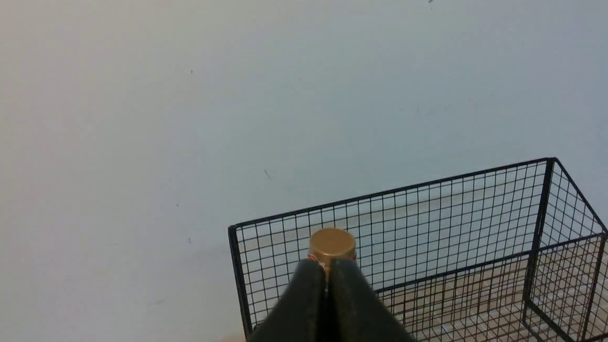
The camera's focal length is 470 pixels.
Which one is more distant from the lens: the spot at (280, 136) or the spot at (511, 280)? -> the spot at (511, 280)
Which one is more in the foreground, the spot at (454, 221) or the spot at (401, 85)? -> the spot at (401, 85)
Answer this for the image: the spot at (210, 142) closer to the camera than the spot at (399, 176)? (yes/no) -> yes
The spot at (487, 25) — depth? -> 0.527 m
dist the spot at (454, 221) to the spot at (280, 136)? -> 0.291 m
